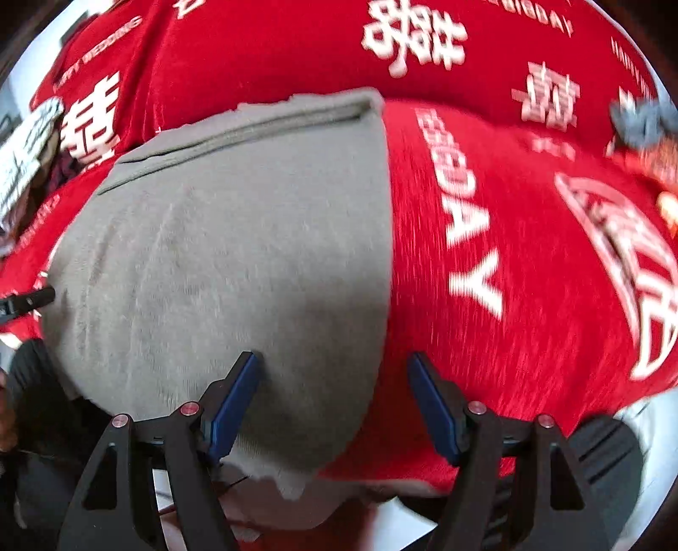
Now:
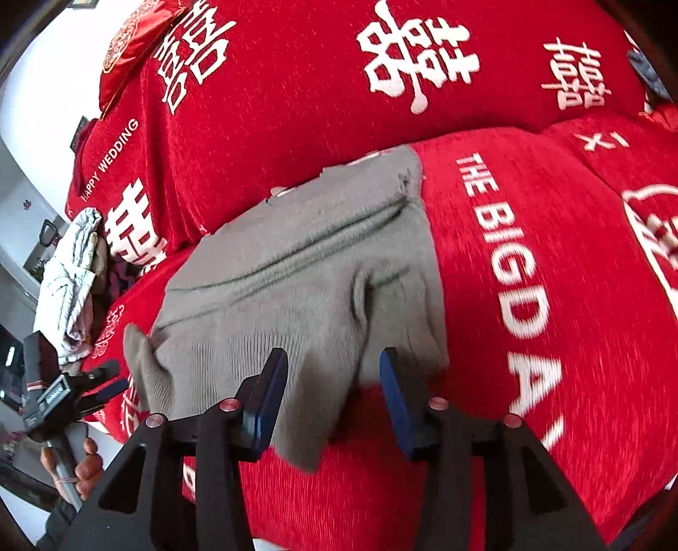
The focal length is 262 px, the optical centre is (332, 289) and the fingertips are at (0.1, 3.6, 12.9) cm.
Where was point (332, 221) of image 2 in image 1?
[301, 108]
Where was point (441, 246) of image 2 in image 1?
[394, 157]
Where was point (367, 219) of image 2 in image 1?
[332, 111]
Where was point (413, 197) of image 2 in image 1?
[375, 108]
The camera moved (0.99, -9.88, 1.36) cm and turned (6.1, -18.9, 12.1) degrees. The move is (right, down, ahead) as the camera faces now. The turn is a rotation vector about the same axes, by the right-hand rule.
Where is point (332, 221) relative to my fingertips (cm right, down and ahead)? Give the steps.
Same point in image 1: (301, 108)
Lens distortion: too large to triangulate
Estimated depth: about 23.4 cm
Right of the camera = (x - centre x) * depth / focal length = (332 - 332) * 23.4 / 262 = 0.0 cm
Down from the camera = (y - centre y) * depth / focal length = (221 - 289) * 23.4 / 262 = -6.1 cm
Offset = (right, down, depth) - fingertips = (0.0, -6.1, 23.4) - (0.1, 3.6, 12.9) = (-0.1, -9.7, 10.5) cm
Between the fingers? no
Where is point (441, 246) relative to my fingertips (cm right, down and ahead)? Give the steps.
Same point in image 1: (394, 157)
Lens distortion: too large to triangulate
Estimated depth: about 18.5 cm
Right of the camera: about 8.3 cm
Down from the camera: about -3.2 cm
Offset = (right, down, depth) - fingertips = (8.3, -3.2, 18.5) - (0.1, 3.6, 12.9) = (8.2, -6.8, 5.6) cm
Between the fingers? no
